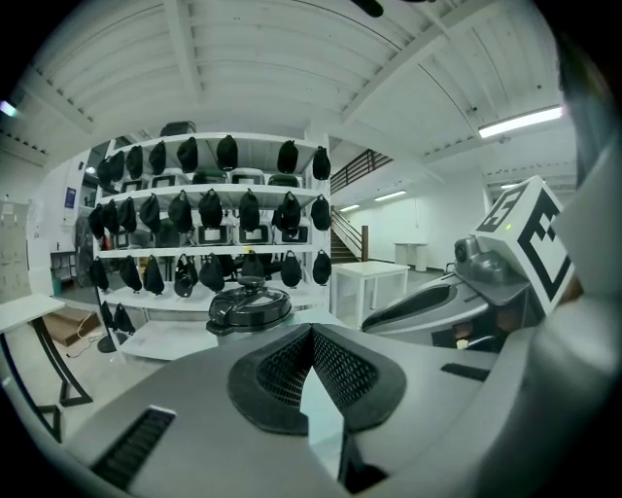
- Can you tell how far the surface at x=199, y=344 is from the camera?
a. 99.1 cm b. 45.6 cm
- a
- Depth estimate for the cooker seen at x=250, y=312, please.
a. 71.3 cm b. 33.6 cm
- b
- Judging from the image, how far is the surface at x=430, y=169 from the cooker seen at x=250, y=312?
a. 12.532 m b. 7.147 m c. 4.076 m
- c
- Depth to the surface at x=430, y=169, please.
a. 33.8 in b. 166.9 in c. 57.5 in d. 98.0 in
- d
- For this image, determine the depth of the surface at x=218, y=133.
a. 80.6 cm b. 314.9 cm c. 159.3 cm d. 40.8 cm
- a
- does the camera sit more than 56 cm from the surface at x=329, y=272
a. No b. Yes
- b
